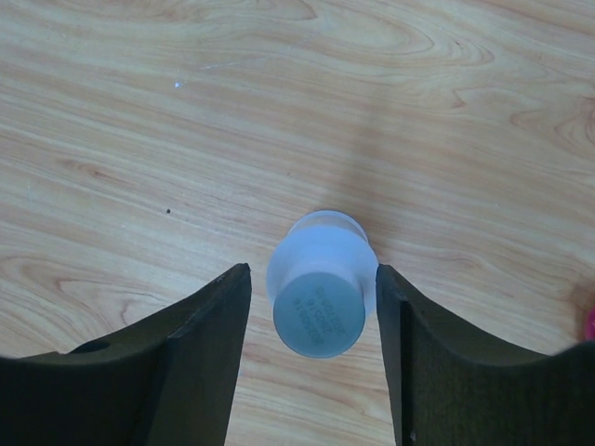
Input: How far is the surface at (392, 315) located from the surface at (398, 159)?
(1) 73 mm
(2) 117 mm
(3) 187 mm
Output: 2
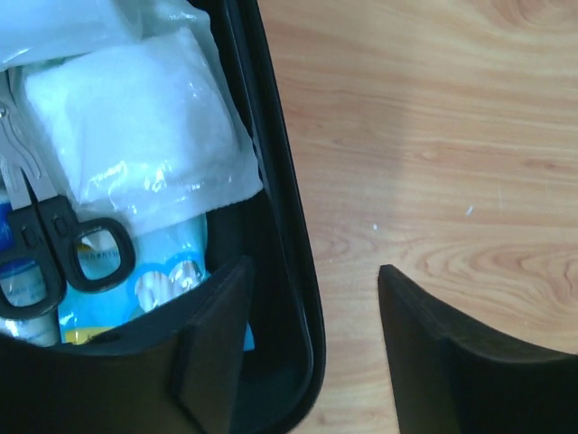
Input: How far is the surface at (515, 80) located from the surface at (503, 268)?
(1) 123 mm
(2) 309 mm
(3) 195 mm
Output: 1
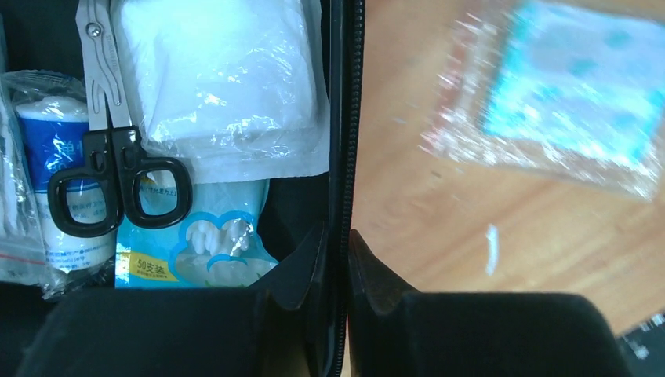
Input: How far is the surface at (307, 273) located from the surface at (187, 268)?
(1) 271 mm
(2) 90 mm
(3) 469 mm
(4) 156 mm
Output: 2
